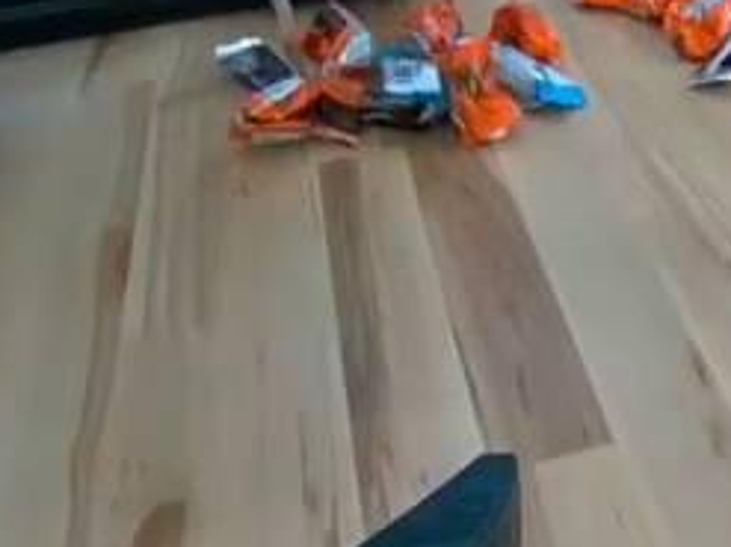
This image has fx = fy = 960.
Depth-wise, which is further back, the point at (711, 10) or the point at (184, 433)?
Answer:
The point at (711, 10).
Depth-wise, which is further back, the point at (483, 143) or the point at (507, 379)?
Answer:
The point at (483, 143).
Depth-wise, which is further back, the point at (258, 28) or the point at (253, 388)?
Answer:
The point at (258, 28).
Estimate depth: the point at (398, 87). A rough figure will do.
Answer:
~51 cm.
